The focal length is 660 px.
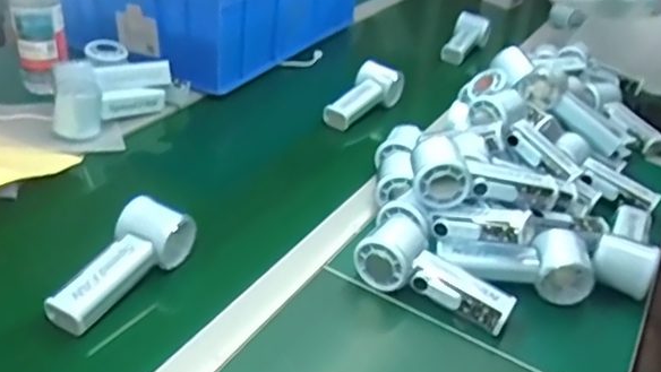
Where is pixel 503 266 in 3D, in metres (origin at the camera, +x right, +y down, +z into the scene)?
(0.174, 0.081, 0.662)

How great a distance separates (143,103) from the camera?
2.969 ft

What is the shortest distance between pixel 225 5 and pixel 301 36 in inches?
9.51

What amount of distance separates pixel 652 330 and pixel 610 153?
47.6 centimetres

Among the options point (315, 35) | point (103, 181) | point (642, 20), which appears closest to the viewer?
point (103, 181)

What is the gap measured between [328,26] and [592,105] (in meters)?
0.495

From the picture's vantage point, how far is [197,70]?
3.211ft

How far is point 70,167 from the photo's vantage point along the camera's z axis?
770 millimetres

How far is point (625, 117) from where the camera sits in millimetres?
960

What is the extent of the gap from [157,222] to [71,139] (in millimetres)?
260

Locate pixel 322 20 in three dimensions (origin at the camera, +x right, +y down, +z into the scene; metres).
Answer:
(-0.015, -0.302, 1.200)

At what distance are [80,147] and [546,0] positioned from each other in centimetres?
118.4

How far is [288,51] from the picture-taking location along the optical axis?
1117mm

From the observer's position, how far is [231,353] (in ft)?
1.872

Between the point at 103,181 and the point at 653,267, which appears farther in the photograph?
the point at 103,181

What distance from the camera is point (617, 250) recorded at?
0.688 metres

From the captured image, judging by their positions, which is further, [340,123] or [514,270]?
[340,123]

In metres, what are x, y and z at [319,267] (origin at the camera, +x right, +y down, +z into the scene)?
(-0.011, 0.084, 0.678)

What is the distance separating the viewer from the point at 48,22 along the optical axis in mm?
897

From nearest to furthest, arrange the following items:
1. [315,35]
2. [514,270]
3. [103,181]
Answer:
[514,270], [103,181], [315,35]

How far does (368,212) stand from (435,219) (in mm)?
88

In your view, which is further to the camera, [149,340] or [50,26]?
[50,26]

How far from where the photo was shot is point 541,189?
70.7cm
